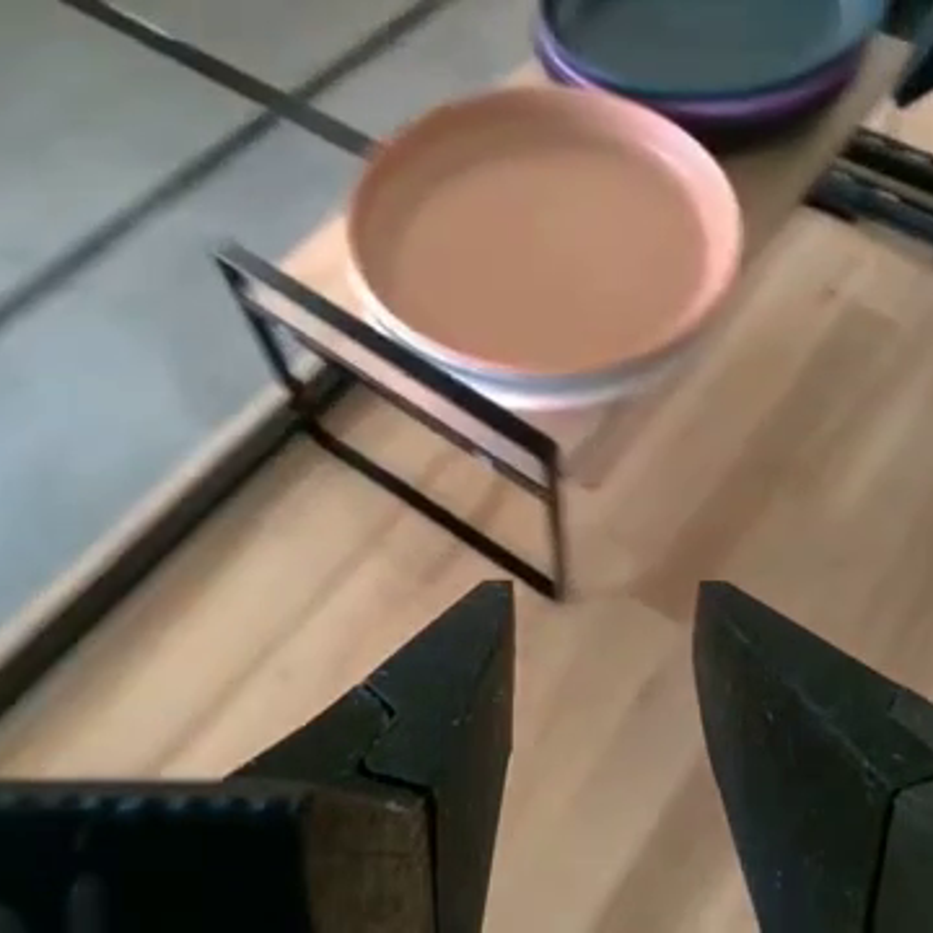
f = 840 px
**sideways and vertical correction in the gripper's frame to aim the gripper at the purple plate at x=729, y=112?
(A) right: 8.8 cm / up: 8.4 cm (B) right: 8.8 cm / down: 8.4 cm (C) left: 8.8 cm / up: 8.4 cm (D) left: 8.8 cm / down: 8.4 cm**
A

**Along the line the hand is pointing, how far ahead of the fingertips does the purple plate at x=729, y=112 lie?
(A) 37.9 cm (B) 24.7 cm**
A

